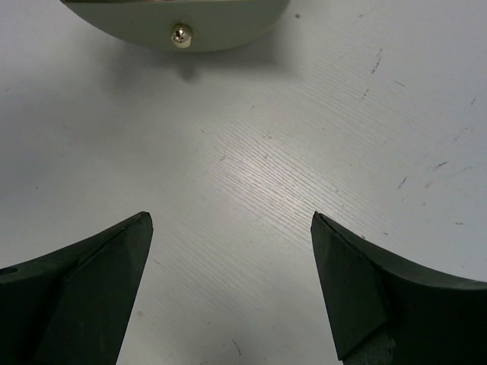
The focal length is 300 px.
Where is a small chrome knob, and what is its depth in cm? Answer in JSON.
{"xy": [181, 36], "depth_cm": 29.5}
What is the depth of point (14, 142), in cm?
35.9
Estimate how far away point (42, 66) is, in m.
0.380
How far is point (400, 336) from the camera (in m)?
0.068
